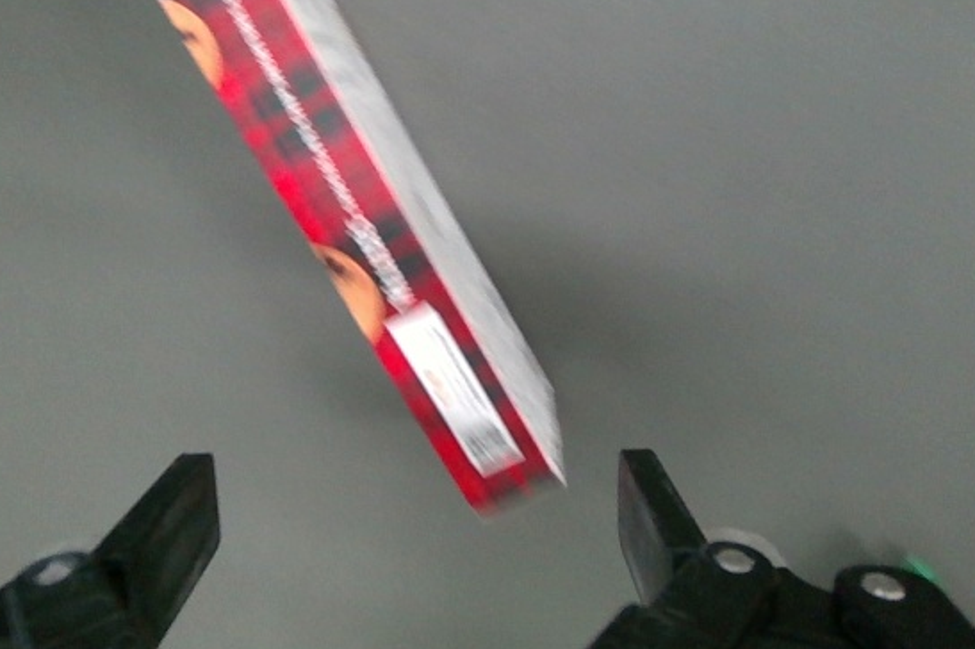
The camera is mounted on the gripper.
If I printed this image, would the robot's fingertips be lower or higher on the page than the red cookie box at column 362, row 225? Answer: lower
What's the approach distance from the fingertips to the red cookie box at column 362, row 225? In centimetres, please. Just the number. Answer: 10.5
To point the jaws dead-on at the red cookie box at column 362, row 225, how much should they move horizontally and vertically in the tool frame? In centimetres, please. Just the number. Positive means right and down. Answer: -2.5, -3.8
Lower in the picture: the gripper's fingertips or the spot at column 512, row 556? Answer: the spot at column 512, row 556
